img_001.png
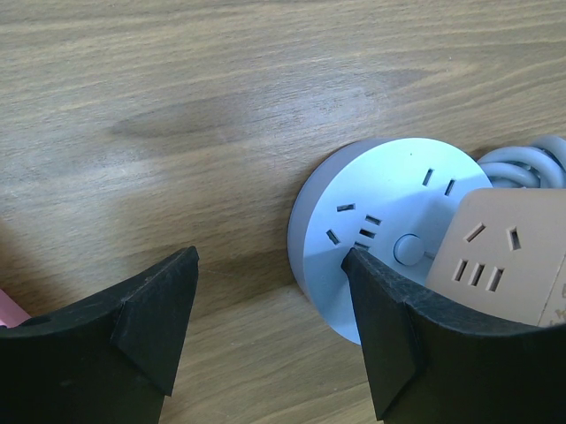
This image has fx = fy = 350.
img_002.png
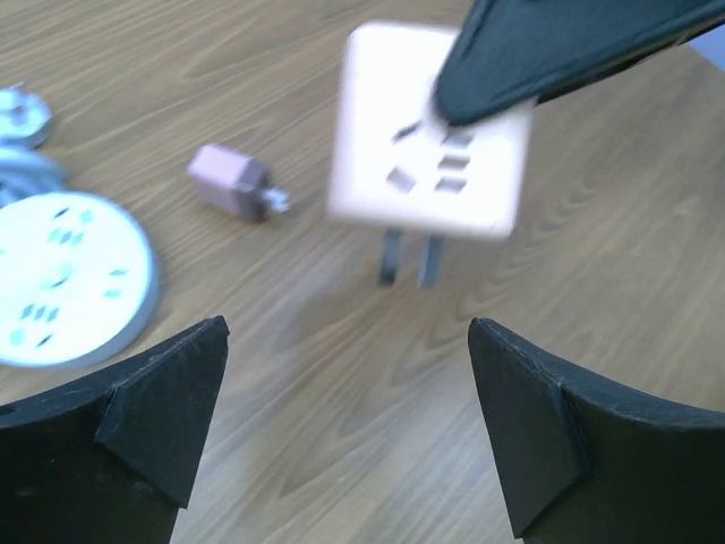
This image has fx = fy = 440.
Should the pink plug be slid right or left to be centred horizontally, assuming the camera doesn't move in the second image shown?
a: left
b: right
b: right
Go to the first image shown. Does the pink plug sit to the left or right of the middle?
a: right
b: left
b: left
